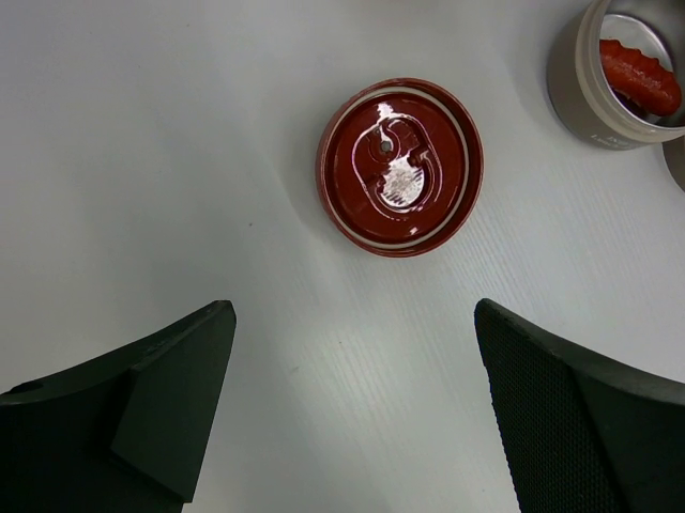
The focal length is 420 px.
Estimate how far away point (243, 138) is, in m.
0.29
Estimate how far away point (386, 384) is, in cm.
30.6
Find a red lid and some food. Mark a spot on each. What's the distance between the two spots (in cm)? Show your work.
Red lid: at (400, 155), depth ~ 28.4 cm
Food: at (636, 75), depth ~ 30.0 cm
Difference in the image plane ~ 18.4 cm
Depth difference = 30.0 - 28.4 = 1.6 cm
Straight-line distance = sqrt(difference in the image plane**2 + depth difference**2) = sqrt(18.4**2 + 1.6**2) = 18.5 cm
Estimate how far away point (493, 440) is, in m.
0.32
